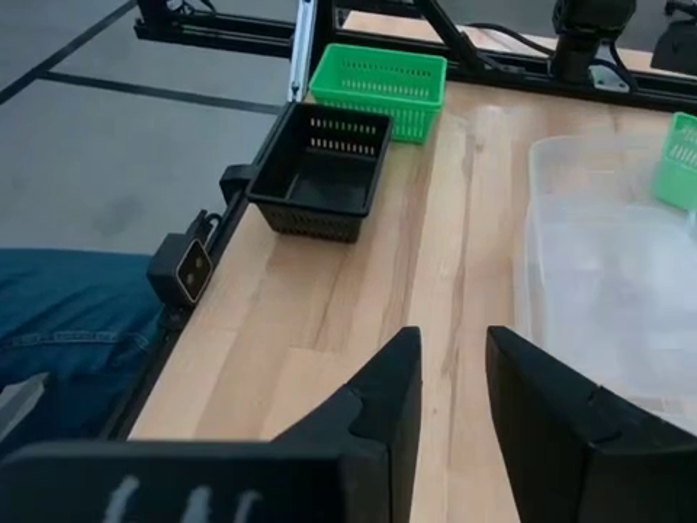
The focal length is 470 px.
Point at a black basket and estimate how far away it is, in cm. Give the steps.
Location: (320, 159)
Edges: (259, 154), (375, 185)
Apparent span = sqrt((375 - 259)^2 + (185 - 154)^2) = 120 px
Actual span: about 12.6 cm
Depth = focal length * actual span / apparent span = 470 * 12.6 / 120 = 49.4 cm
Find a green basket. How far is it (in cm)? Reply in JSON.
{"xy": [373, 80], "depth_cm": 59.7}
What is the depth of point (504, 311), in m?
0.42
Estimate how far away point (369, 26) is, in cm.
73.7
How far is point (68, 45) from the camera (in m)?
2.22
